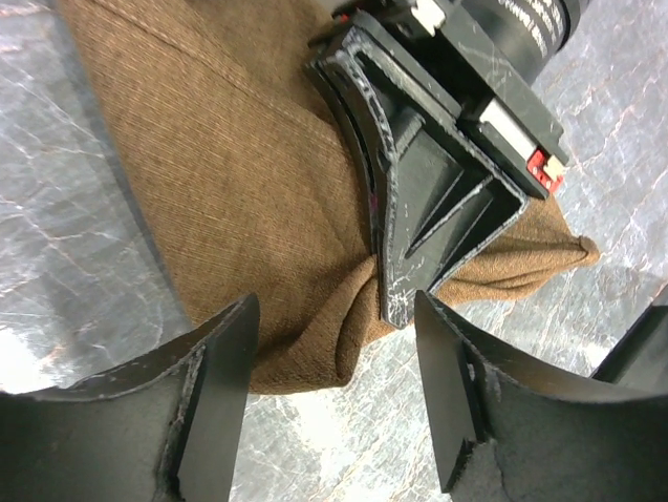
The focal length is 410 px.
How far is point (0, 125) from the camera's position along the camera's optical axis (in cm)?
13.9

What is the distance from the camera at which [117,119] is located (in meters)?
0.15

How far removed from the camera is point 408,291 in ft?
0.61

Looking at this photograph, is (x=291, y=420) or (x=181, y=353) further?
(x=291, y=420)

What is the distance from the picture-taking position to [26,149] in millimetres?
142

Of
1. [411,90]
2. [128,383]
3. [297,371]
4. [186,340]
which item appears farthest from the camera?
[297,371]

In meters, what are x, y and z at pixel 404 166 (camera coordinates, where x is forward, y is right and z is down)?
(0.160, 0.027, -0.033)

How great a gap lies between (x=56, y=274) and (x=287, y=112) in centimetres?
10.7

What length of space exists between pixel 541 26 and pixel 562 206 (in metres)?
0.18

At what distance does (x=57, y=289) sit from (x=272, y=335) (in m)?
0.08

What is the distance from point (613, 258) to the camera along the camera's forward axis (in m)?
0.32

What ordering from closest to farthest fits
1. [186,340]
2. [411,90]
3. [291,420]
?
[186,340], [411,90], [291,420]

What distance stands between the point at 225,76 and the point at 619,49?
368 mm

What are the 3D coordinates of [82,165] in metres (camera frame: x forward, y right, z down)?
(0.149, -0.091, -0.031)

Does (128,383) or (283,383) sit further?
(283,383)

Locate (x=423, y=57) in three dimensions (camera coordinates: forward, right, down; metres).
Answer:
(0.141, 0.031, -0.067)

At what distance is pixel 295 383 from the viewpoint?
0.523ft

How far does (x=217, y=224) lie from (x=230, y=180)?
19mm

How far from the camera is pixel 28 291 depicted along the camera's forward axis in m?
0.14

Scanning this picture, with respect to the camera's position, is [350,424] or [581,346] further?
[581,346]

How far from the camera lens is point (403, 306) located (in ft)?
0.62

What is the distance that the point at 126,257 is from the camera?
6.06 inches

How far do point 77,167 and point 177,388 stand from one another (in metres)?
0.11
